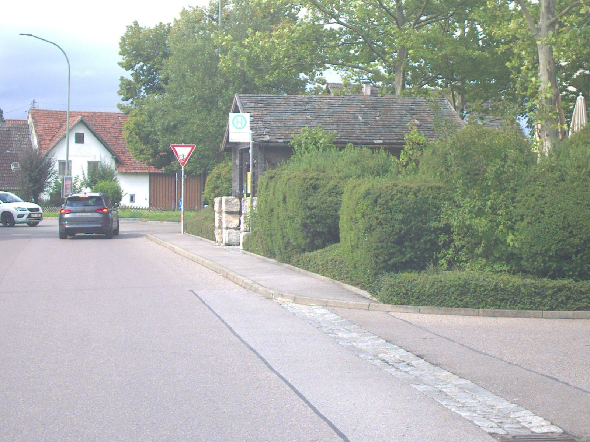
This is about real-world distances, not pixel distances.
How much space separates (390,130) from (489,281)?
1517 centimetres

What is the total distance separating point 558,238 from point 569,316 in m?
0.93

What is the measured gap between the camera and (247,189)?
34.0m

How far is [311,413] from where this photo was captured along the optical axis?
9071 mm

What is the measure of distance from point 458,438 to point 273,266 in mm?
16028

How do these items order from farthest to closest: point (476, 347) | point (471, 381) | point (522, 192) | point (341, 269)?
point (341, 269)
point (522, 192)
point (476, 347)
point (471, 381)

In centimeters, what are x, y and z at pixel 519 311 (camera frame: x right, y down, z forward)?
(271, 108, 1534)

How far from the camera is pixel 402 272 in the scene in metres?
16.6

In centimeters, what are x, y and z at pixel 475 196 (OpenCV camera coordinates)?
(227, -31, 1591)

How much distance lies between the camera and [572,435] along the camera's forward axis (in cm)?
814

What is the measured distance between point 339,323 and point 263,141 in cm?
1399

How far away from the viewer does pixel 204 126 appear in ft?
138

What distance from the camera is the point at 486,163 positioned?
16851mm

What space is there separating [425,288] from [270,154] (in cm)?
1391

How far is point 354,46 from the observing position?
3818cm

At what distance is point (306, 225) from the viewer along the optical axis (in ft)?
73.2

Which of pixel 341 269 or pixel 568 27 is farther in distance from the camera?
pixel 568 27

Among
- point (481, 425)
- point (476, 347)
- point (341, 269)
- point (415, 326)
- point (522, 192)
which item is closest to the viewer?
point (481, 425)

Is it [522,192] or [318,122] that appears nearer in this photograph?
[522,192]

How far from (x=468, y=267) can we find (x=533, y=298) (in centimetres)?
142

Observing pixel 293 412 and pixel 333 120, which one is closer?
pixel 293 412

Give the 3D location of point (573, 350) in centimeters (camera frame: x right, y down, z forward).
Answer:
(269, 124, 1224)

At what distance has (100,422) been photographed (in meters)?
8.59
